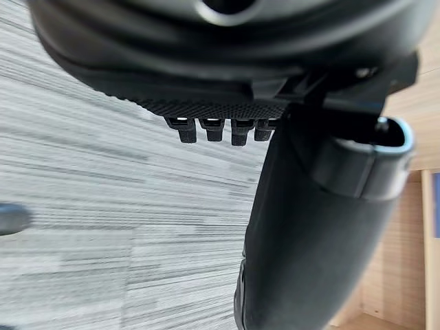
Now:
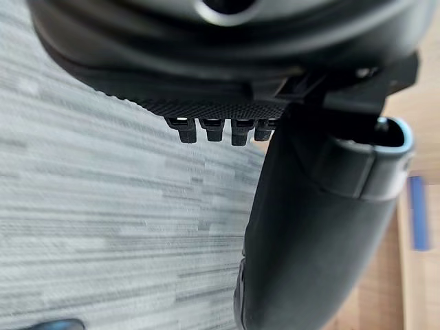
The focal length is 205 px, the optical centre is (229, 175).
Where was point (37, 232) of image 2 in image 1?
[146, 222]
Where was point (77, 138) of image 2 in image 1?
[167, 152]
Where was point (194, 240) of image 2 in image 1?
[243, 229]
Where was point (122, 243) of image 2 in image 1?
[196, 230]
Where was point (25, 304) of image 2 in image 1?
[139, 274]
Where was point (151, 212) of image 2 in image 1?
[213, 206]
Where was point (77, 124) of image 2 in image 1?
[166, 141]
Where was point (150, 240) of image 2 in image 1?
[213, 228]
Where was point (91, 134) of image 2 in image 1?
[175, 148]
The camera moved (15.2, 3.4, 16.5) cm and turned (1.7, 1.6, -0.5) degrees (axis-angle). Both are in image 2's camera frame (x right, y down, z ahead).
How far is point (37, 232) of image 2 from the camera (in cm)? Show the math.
Match in image 1: (146, 222)
Lens distortion: small
With the camera's turn undone = (146, 222) rotated by (-1.7, -1.6, 0.5) degrees = (138, 228)
Parallax in x = 138 − 37 = 101 px
Pixels from centre = 138 − 229 = -91 px
Depth = (focal length × move right − pixels from centre × move ahead) ÷ parallax = (205 × 15.2 − (-91) × 16.5) ÷ 101 = (3116 − (-1501.5)) ÷ 101 = 4617.5 ÷ 101 = 45.7 cm
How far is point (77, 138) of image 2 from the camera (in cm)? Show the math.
Match in image 1: (167, 152)
Lens distortion: small
With the camera's turn undone = (167, 152) rotated by (-1.7, -1.6, 0.5) degrees = (161, 157)
Parallax in x = 161 − 77 = 84 px
Pixels from centre = 161 − 229 = -68 px
Depth = (focal length × move right − pixels from centre × move ahead) ÷ parallax = (205 × 15.2 − (-68) × 16.5) ÷ 84 = (3116 − (-1122)) ÷ 84 = 4238 ÷ 84 = 50.5 cm
